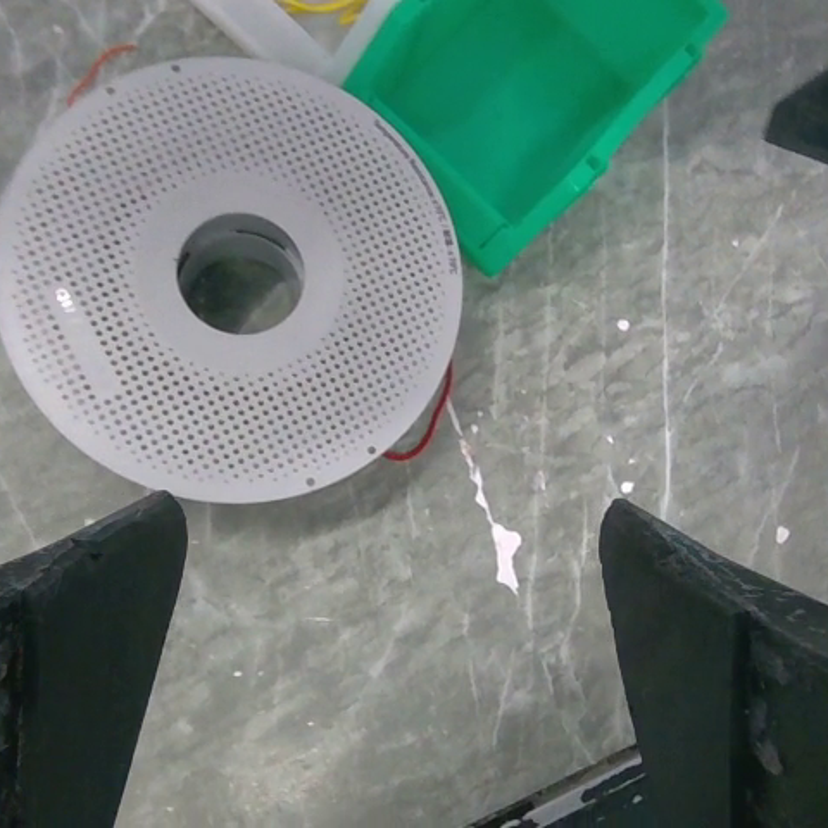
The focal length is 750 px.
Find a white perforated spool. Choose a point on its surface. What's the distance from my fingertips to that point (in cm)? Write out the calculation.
Where the fingertips would meet: at (390, 506), depth ≈ 14.9 cm
White perforated spool: at (232, 418), depth ≈ 31.9 cm
Forward = object depth - fingertip depth = 31.9 - 14.9 = 17.0 cm
Right of the fingertips ≈ -7.5 cm
Down from the fingertips ≈ -1.8 cm
Total distance = √(forward² + right² + down²) = √(17.0² + (-7.5)² + (-1.8)²) = 18.7 cm
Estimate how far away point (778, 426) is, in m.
0.456
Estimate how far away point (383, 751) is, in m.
0.380
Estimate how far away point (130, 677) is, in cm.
12.1
